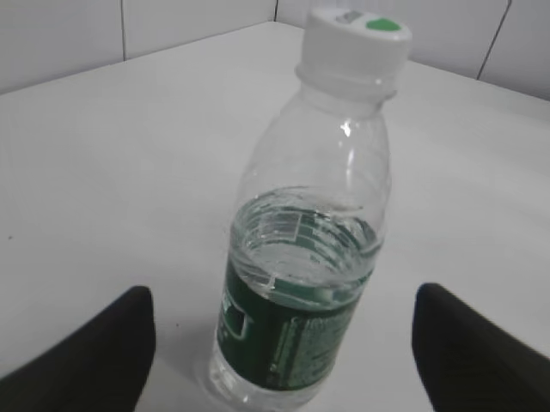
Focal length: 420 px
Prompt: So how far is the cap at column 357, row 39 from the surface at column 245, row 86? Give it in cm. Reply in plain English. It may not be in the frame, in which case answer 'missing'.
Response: They're about 42.6 centimeters apart.

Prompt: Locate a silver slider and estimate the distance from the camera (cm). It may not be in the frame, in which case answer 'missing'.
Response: missing

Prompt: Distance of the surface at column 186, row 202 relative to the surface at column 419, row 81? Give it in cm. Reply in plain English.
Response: Approximately 48.5 centimeters.

